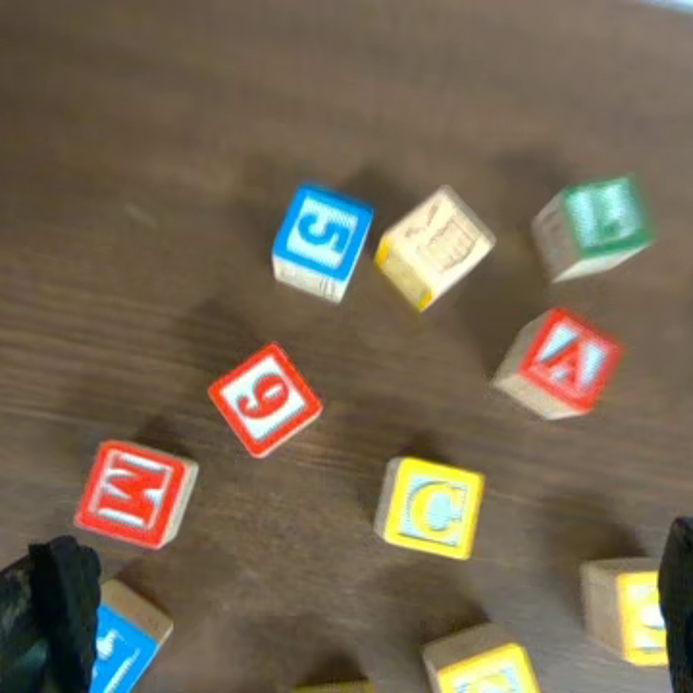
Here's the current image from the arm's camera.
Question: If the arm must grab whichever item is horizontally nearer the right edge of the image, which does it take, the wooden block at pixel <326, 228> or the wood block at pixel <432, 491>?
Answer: the wood block

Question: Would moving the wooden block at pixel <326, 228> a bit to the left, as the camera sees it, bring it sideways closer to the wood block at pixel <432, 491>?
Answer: no

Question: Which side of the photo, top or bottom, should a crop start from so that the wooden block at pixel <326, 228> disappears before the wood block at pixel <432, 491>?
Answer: top

